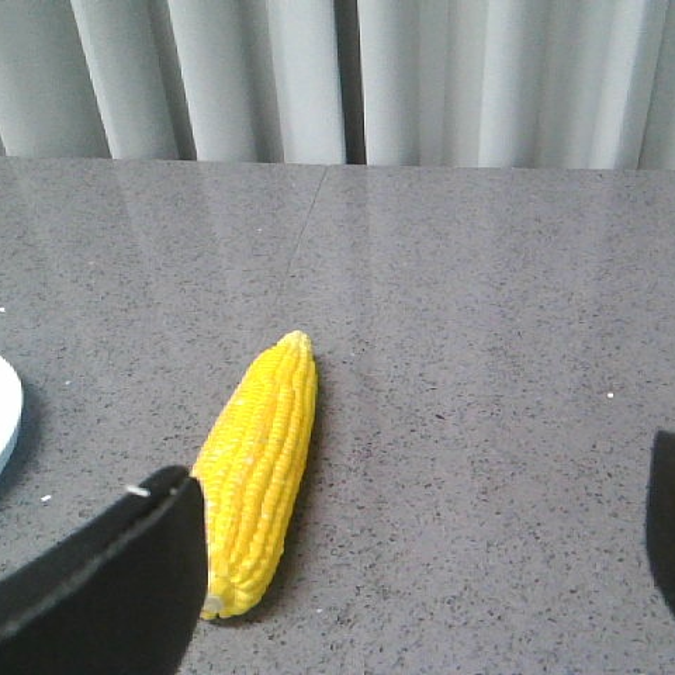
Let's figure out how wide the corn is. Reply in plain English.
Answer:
Looks like 1.9 inches.
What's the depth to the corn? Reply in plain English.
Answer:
12.5 inches from the camera.
